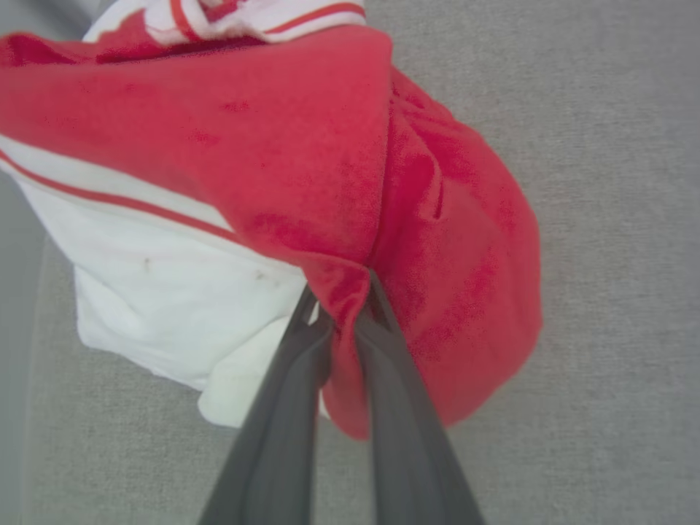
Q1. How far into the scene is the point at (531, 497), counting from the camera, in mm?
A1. I'd estimate 147 mm.

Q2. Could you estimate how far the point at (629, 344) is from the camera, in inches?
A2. That's 5.9 in.

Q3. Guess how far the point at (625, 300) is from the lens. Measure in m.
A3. 0.153 m.

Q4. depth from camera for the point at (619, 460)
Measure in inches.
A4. 5.7 in from the camera.

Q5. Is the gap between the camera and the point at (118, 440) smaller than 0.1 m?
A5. No.

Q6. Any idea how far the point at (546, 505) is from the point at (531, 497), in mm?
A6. Just about 7 mm.

